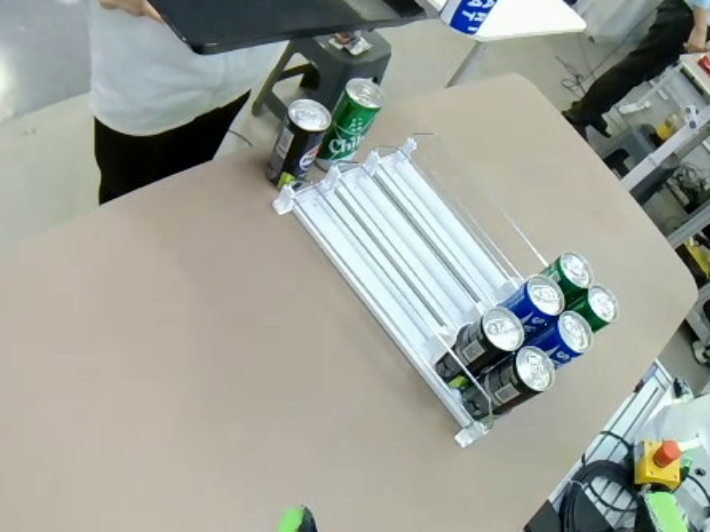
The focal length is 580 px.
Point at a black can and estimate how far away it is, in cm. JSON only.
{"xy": [524, 375], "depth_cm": 60.2}
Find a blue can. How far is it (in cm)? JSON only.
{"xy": [568, 338], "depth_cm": 63.3}
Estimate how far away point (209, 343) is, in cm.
58.2
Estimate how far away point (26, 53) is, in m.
1.53
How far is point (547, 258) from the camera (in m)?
0.90
